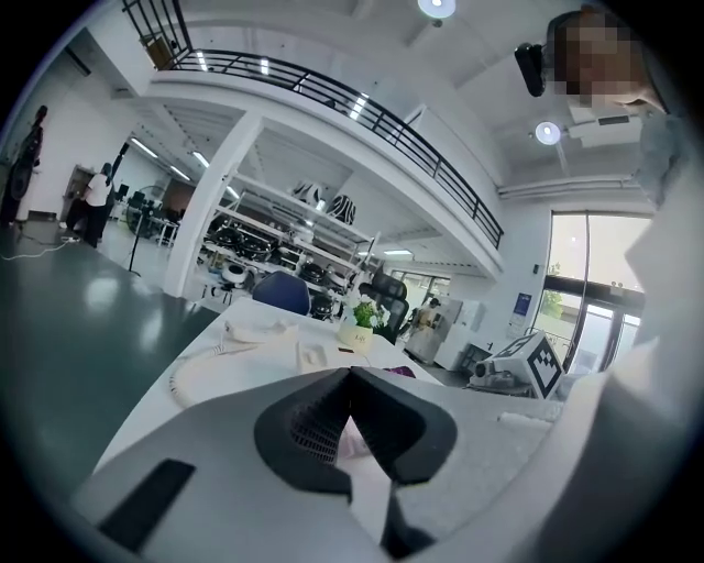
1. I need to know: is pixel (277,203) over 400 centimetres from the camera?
Nope
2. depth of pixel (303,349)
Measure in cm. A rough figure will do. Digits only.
29
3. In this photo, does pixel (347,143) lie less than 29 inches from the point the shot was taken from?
Nope
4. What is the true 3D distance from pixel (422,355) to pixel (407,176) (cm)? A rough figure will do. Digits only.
374
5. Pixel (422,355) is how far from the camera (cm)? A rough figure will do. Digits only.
362
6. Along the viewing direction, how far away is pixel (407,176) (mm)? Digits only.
1995
